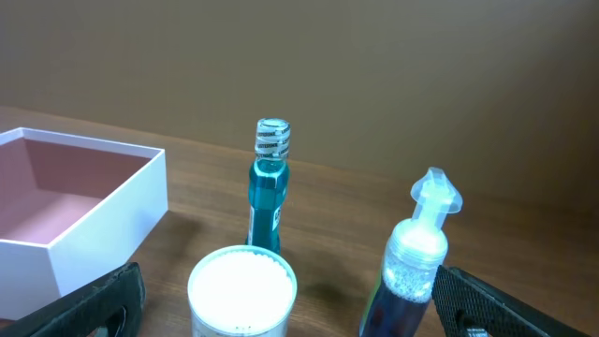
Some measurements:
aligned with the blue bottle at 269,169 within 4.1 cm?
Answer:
Nope
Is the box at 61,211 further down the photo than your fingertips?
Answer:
Nope
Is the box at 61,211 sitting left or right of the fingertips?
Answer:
left
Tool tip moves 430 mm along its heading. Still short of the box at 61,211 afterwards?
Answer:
Nope
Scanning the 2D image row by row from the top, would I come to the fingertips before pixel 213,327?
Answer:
Yep
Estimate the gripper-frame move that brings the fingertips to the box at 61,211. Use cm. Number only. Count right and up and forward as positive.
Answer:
[-30.5, -14.1, 25.5]
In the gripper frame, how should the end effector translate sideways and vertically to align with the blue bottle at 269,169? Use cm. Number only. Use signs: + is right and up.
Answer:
[-2.6, -4.5]
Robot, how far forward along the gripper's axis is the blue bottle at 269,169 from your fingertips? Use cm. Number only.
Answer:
17.7
